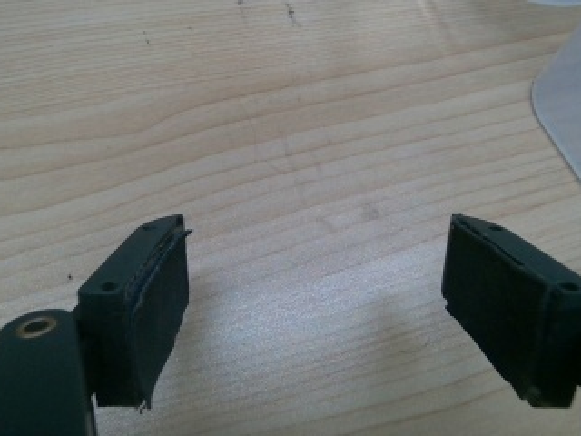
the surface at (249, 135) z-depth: 14.7 cm
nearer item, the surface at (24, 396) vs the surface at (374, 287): The surface at (24, 396)
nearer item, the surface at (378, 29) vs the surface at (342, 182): The surface at (342, 182)
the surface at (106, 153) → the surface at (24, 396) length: 10.6 cm
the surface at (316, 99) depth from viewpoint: 15.7 cm
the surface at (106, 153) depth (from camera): 13.8 cm
